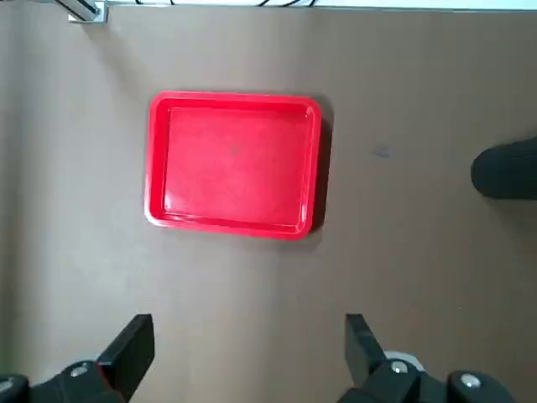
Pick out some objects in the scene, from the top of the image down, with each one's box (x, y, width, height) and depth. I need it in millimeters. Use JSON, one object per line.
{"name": "red plastic tray", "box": [144, 92, 177, 147], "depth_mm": 643}
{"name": "black cylindrical object", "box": [472, 138, 65, 62], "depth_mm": 480}

